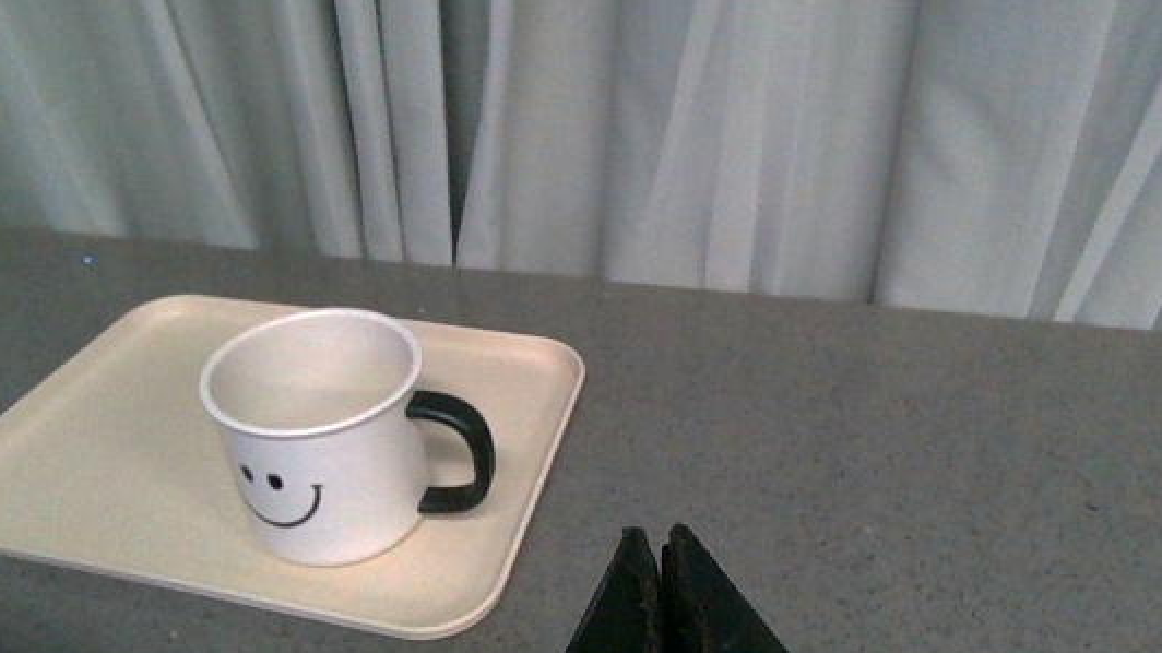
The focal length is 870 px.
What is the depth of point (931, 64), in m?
0.49
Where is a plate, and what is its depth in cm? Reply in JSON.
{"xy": [86, 455], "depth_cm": 46.4}
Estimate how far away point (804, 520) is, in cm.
42.4
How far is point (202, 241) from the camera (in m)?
0.69
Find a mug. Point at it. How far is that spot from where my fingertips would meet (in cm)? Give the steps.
Where the fingertips would meet: pixel (656, 553), depth ≈ 10.0 cm
Mug: pixel (317, 437), depth ≈ 34.0 cm
Forward = object depth − fingertip depth = 34.0 − 10.0 = 24.0 cm
Right of the fingertips ≈ -11.4 cm
Down from the fingertips ≈ 0.9 cm
Distance = √(forward² + right² + down²) = √(24.0² + (-11.4)² + 0.9²) = 26.6 cm
